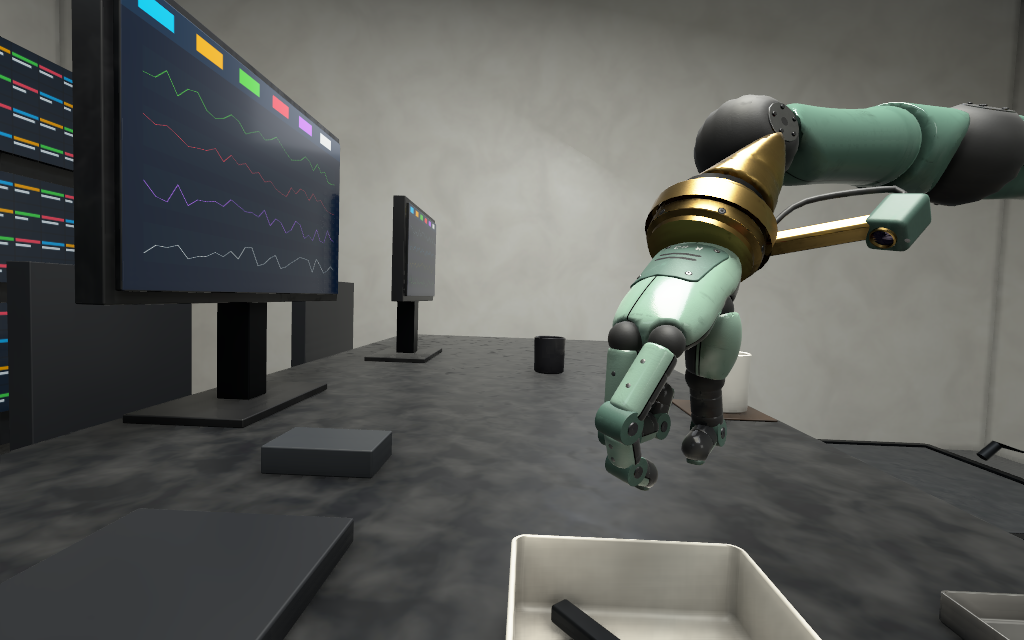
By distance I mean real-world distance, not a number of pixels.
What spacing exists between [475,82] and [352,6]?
3.145 feet

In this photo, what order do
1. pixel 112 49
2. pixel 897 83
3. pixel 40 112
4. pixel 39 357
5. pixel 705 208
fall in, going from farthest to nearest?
1. pixel 897 83
2. pixel 40 112
3. pixel 39 357
4. pixel 112 49
5. pixel 705 208

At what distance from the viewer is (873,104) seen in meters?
3.070

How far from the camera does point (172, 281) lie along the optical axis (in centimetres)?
53.1

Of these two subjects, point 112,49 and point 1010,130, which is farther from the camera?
point 112,49

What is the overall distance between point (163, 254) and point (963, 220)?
13.920 ft

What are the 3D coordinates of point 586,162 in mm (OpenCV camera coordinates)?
(494, -1045, 3142)

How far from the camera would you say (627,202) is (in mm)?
3147

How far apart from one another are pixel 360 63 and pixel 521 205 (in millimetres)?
1429

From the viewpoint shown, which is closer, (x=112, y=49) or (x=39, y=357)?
(x=112, y=49)

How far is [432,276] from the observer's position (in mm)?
1489

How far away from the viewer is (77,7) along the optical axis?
441 millimetres

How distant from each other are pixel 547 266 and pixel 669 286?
3.003 m

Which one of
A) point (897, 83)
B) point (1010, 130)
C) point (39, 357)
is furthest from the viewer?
point (897, 83)

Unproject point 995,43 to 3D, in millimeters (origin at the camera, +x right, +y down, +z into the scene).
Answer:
(3094, -1770, 3030)

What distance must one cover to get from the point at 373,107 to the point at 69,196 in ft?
5.661

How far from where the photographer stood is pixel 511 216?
124.96 inches

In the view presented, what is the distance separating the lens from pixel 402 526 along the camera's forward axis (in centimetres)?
36.8

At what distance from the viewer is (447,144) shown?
316.4cm

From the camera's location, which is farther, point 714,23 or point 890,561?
point 714,23

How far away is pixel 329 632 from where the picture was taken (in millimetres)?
251

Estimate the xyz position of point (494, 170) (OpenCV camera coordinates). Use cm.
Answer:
(-11.7, -99.9, 316.3)

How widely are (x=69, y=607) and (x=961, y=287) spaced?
169.07 inches
